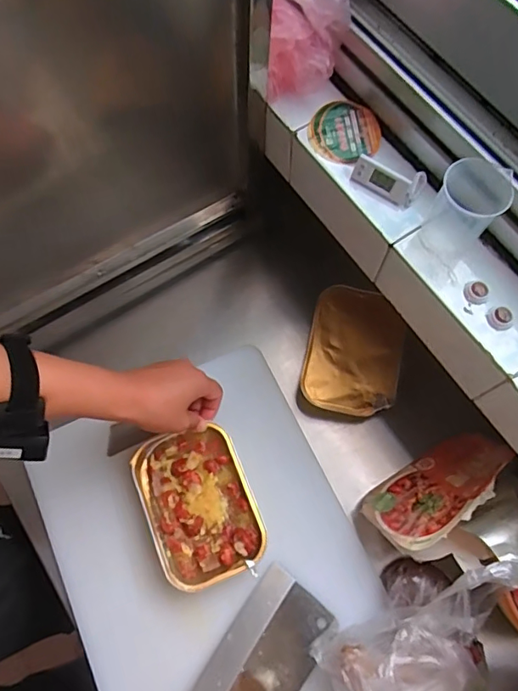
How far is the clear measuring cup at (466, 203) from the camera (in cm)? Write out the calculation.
Edge pixels: (491, 163), (443, 259)
True size ≈ 8.9 cm
Size in pixels = √((491 - 443)² + (259 - 163)²) = 107 px
Focal length ≈ 510 px
Distance from the camera = focal length × true size / size in pixels = 510 × 8.9 / 107 = 42.4 cm
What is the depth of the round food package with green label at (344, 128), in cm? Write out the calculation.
Edge pixels: (307, 132), (381, 132)
True size ≈ 7.1 cm
Size in pixels = 381 - 307 = 74 px
Distance from the camera = focal length × true size / size in pixels = 510 × 7.1 / 74 = 48.9 cm
